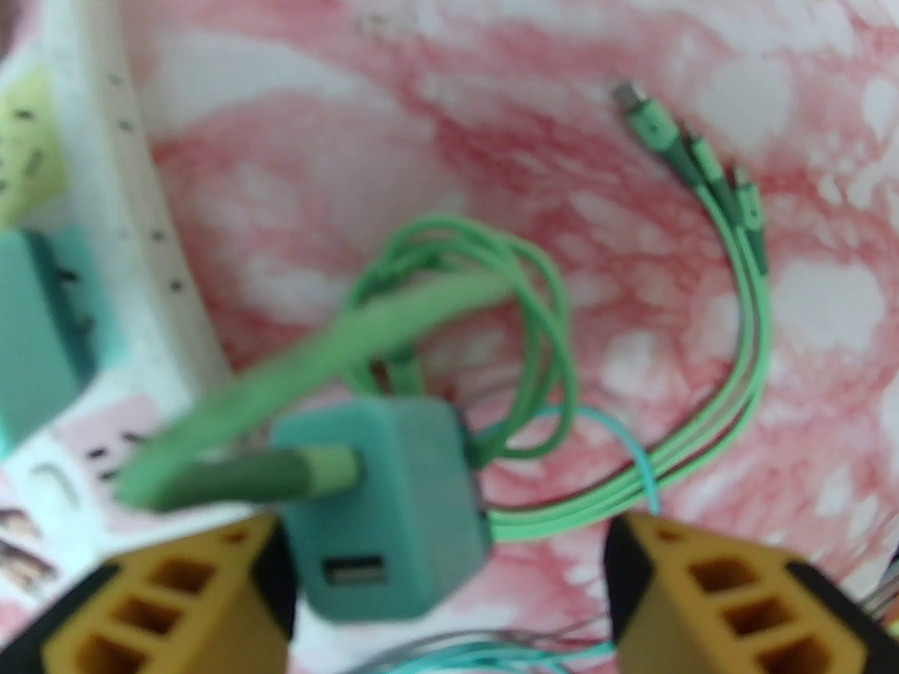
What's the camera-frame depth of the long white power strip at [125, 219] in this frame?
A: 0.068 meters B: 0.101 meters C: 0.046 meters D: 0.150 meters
B
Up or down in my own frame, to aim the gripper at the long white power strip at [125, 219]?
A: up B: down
A
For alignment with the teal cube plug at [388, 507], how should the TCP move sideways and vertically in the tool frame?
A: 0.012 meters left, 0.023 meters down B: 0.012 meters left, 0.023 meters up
B
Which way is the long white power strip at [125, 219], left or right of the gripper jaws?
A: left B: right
A
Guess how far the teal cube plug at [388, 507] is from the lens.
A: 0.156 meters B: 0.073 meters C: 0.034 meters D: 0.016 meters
B
